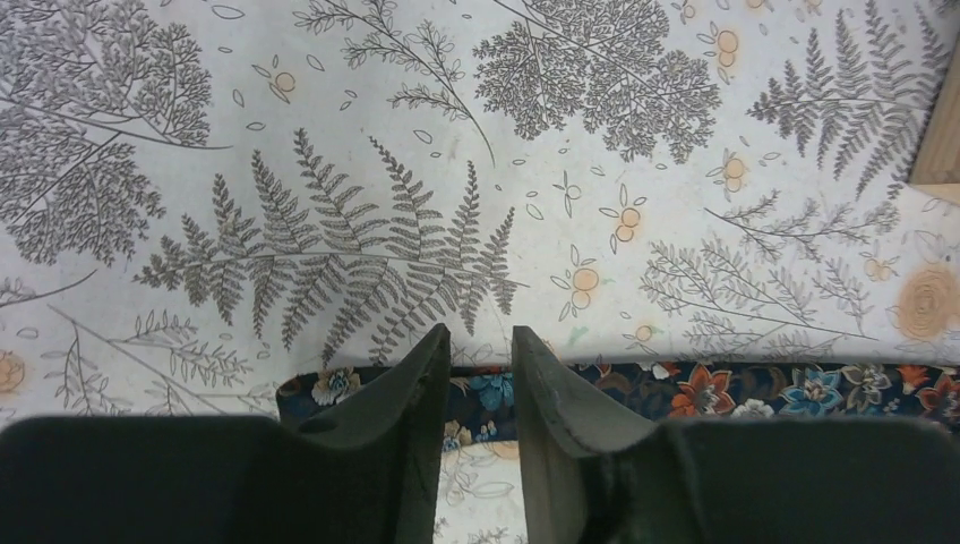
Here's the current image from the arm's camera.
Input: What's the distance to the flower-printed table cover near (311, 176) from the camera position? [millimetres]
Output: approx. 203 millimetres
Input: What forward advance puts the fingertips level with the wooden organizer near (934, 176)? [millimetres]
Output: approx. 120 millimetres
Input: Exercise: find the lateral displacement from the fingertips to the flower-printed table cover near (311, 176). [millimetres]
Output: 71 millimetres to the left
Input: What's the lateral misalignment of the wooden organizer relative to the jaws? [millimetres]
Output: 234 millimetres to the right
